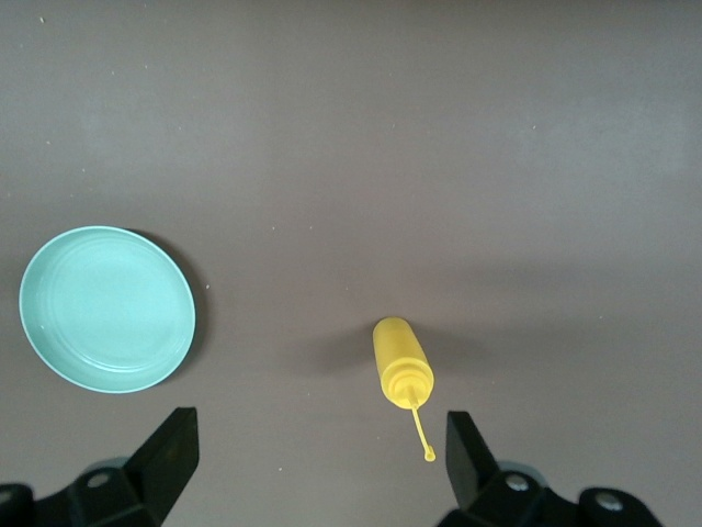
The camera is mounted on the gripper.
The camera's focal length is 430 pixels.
The straight-line distance between the gripper tips and the bottle is 23.2 centimetres.
